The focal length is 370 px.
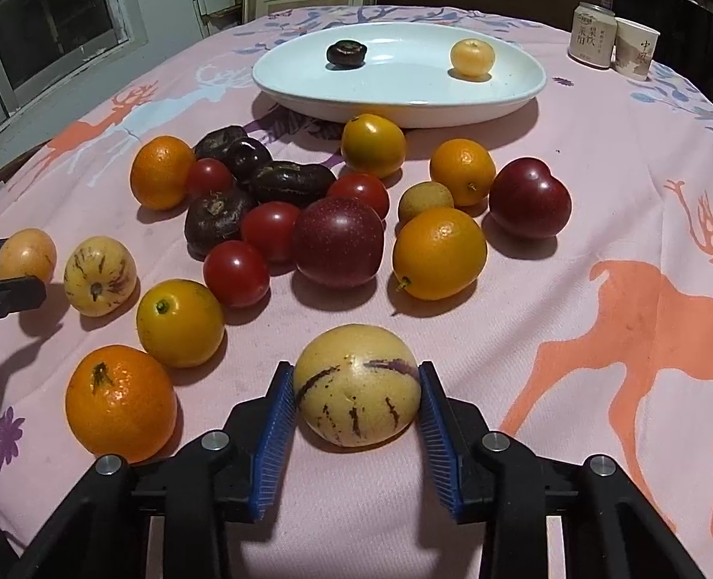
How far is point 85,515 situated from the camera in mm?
48

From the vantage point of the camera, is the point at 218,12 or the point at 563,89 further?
the point at 218,12

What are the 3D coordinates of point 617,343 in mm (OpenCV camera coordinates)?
(112, 24, 129)

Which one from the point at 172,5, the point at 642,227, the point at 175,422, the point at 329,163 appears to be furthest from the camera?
the point at 172,5

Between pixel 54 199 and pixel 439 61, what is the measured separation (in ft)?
1.327

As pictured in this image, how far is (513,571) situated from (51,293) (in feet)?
0.854

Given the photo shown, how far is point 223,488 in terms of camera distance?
6.5cm

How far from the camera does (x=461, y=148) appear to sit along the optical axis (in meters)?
0.177

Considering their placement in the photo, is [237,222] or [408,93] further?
[408,93]

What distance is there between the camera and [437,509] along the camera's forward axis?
10.1 cm

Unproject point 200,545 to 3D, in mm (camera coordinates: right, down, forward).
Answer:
(-26, 44, 47)

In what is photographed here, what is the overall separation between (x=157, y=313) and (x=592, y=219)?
0.719ft

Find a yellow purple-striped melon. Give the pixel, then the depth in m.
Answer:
(357, 386), 0.103 m

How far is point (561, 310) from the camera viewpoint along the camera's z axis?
14.0cm

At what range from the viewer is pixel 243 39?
1.568 feet

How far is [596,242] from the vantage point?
0.162 metres

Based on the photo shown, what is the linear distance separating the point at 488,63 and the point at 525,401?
0.300m

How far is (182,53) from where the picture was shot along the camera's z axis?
0.466 meters
